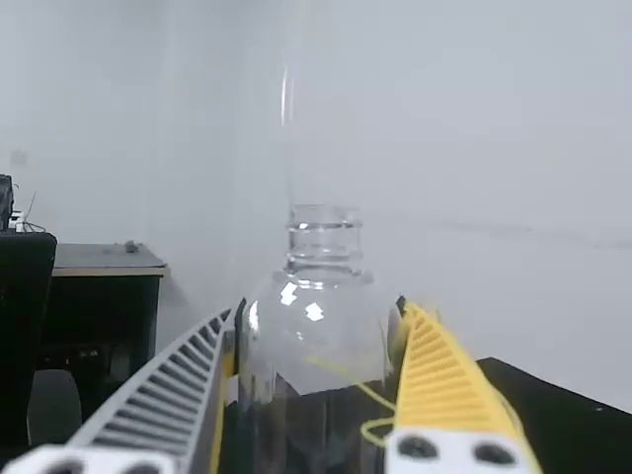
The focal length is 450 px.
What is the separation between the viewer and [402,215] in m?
0.798

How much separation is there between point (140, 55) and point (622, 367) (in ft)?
4.713

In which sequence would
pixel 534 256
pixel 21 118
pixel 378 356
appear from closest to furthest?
pixel 378 356
pixel 534 256
pixel 21 118

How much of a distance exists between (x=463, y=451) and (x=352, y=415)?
0.038 meters

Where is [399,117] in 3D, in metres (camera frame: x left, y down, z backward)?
(-0.171, -0.206, -0.809)

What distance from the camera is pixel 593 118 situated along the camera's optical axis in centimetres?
57.1

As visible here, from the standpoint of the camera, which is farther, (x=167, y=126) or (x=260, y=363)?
(x=167, y=126)

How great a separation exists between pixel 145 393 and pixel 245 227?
1097mm

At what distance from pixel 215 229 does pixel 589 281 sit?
0.946 meters

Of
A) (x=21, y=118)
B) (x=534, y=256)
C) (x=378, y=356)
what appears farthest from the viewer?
(x=21, y=118)

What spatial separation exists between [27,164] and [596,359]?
4.716 feet

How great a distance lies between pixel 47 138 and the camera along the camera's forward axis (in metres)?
1.328

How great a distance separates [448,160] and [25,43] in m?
1.236

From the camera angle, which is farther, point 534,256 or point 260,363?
point 534,256

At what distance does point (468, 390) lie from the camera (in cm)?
9.1

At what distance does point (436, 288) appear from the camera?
2.435ft

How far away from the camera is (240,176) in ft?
3.932

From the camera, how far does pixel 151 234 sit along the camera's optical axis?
4.989 feet

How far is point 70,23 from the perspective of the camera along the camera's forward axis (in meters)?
1.316

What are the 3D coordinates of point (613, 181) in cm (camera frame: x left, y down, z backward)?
(-37.9, -6.1, -55.2)

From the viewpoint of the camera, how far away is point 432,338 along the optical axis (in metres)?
0.109

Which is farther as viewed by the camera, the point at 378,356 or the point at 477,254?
the point at 477,254

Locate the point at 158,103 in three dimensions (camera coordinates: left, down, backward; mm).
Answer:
(480, -421, -1480)
